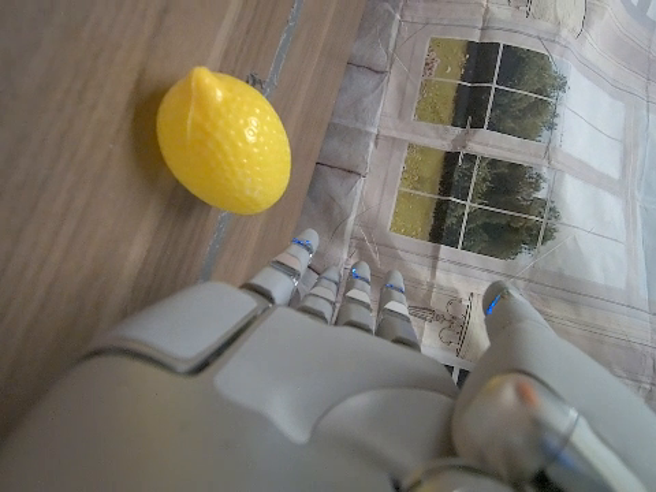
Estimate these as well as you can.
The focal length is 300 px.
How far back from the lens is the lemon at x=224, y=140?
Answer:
5.5in
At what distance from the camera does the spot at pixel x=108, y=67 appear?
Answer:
5.0in
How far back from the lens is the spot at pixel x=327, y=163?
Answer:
21.1in
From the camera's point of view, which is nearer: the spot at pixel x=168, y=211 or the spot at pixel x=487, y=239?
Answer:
The spot at pixel x=168, y=211
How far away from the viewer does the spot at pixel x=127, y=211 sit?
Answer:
6.1in
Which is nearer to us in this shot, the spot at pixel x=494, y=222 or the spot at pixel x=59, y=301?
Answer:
The spot at pixel x=59, y=301
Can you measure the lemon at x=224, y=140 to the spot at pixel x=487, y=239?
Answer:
18.1in
